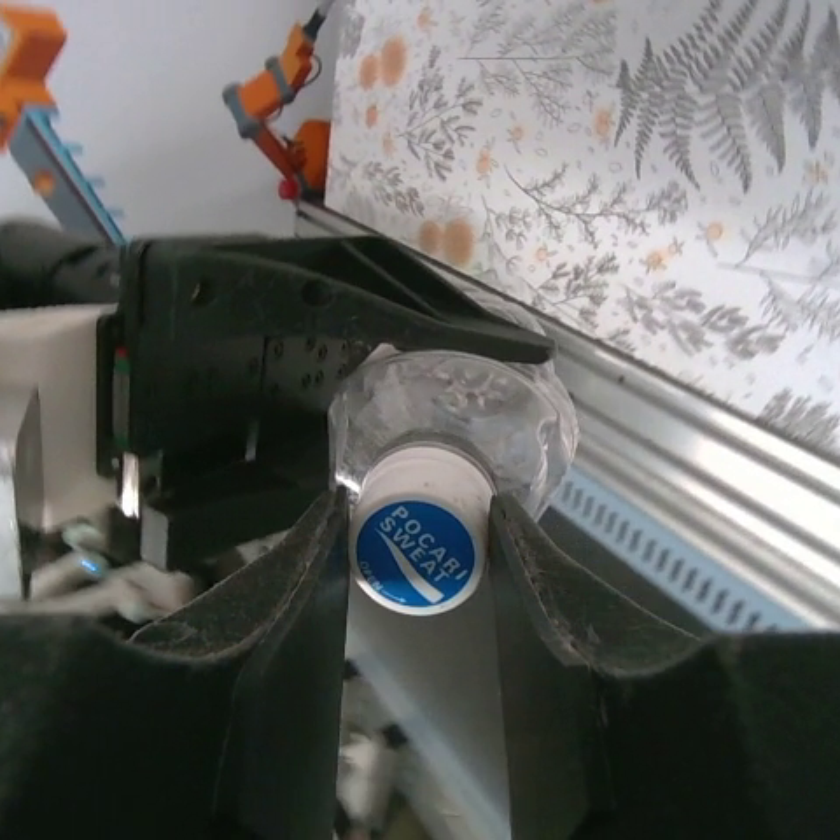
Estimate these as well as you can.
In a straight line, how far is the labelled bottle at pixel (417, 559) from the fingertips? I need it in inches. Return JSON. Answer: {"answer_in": 1.8}
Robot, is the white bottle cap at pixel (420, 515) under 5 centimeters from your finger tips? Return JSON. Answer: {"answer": true}
